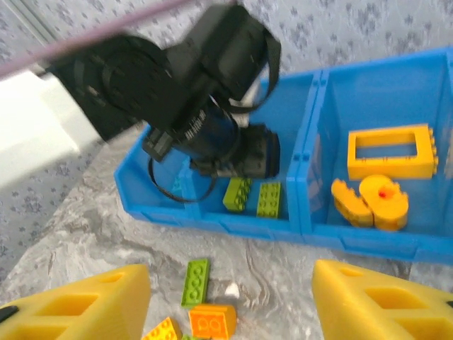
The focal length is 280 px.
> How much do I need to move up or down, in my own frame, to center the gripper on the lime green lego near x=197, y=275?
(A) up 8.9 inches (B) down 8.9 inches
B
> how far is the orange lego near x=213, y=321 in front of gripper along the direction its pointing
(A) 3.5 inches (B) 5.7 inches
B
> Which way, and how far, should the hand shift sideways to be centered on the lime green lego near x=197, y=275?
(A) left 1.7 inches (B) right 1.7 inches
A
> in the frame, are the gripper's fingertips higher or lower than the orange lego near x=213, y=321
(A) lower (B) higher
B
